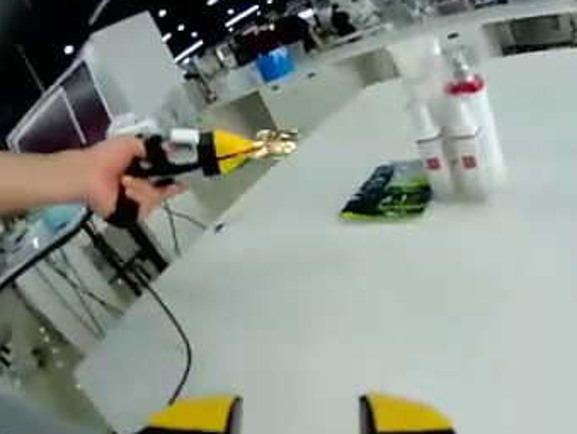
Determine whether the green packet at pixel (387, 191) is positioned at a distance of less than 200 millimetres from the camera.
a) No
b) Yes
a) No
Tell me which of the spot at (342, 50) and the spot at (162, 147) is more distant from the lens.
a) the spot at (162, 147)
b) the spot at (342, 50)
b) the spot at (342, 50)
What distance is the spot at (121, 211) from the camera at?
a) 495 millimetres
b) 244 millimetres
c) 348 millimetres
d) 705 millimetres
c) 348 millimetres
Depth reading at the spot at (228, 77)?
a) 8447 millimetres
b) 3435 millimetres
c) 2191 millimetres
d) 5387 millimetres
b) 3435 millimetres
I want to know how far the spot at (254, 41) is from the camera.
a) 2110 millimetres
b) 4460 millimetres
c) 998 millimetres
b) 4460 millimetres
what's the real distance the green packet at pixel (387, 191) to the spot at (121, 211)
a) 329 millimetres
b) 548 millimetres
a) 329 millimetres
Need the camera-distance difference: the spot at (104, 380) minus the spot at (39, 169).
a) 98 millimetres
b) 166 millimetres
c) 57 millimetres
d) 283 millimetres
a) 98 millimetres
